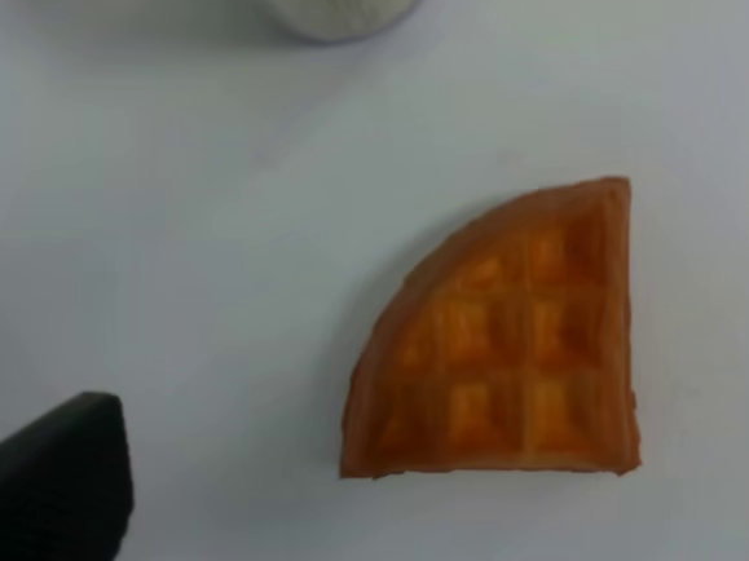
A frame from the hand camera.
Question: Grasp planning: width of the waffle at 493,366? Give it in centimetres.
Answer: about 6.7 cm

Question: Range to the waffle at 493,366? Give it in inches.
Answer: about 8.1 in

